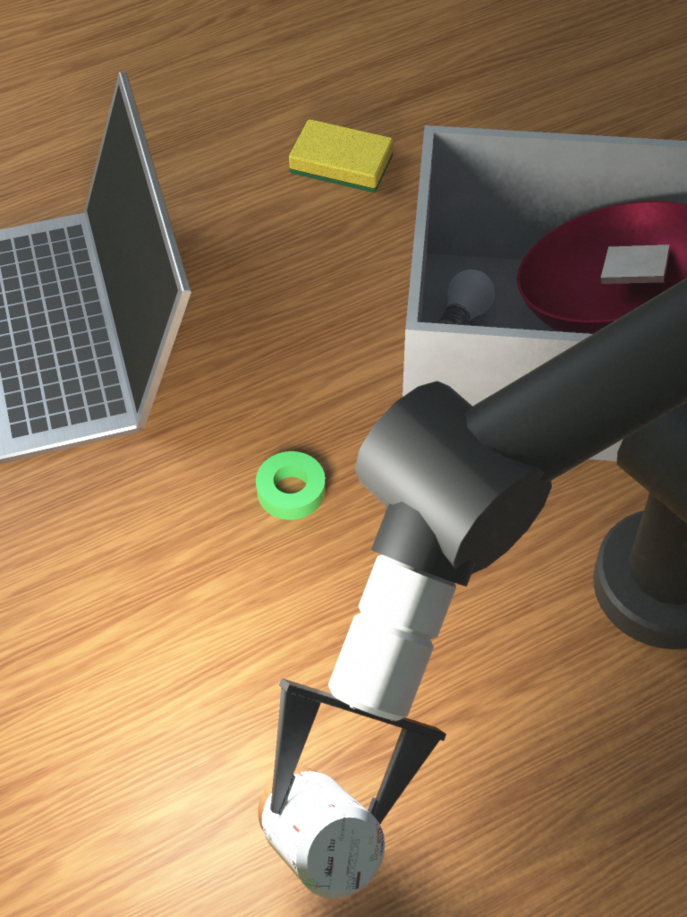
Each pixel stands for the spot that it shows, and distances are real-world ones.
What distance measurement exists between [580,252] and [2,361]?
1.924 ft

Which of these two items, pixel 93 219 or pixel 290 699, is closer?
pixel 290 699

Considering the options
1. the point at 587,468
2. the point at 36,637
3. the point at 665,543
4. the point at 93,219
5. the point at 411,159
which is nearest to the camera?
the point at 665,543

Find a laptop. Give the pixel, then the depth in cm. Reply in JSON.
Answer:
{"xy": [90, 304], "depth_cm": 141.7}

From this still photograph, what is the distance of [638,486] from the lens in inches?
51.06

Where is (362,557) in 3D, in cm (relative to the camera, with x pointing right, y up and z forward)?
(1.7, -9.0, 125.5)

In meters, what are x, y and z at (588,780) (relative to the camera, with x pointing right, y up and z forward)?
(0.200, -0.263, 1.130)

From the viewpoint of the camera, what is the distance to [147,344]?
129.2 cm

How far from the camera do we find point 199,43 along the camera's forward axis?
1.676 m

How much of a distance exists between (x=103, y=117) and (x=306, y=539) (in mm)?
625

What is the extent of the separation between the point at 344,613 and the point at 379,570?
24.2 cm

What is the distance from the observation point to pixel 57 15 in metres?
1.709

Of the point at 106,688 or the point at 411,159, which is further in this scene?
the point at 411,159

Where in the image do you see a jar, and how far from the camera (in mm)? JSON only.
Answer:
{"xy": [324, 835], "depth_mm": 945}

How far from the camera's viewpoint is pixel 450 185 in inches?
54.55

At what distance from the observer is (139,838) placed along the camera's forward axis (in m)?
1.106

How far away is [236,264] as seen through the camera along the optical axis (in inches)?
57.67

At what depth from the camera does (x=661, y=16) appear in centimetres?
169.8

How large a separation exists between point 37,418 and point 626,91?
792 mm
